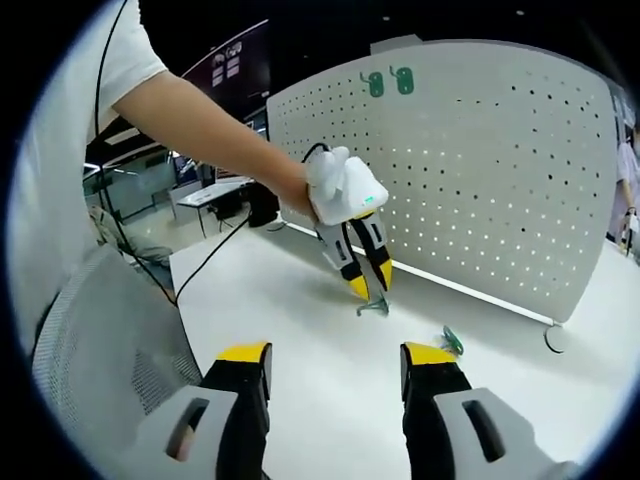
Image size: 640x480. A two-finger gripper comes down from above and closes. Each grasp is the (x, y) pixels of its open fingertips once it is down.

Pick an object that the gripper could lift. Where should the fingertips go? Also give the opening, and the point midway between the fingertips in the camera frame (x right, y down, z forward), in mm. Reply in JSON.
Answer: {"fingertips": [[437, 326], [465, 365]], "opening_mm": 70, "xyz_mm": [143, 118, 205]}

